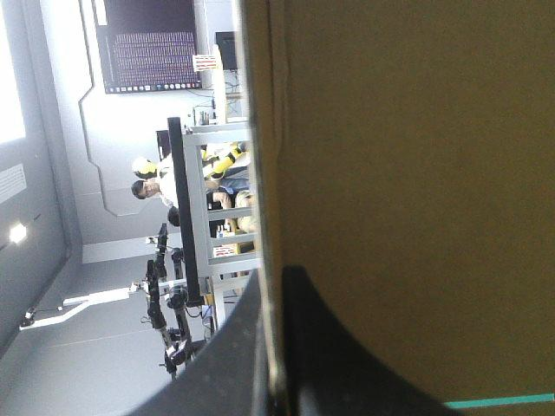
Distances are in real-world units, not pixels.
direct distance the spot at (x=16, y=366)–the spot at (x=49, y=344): 0.30 meters.
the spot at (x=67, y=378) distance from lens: 3.53 meters.
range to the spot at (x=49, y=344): 3.88 meters.
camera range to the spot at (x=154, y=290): 2.08 meters.
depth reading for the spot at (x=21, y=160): 4.21 meters.
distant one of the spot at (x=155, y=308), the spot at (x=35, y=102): The spot at (x=35, y=102).
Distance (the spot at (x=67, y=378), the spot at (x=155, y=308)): 2.10 meters.
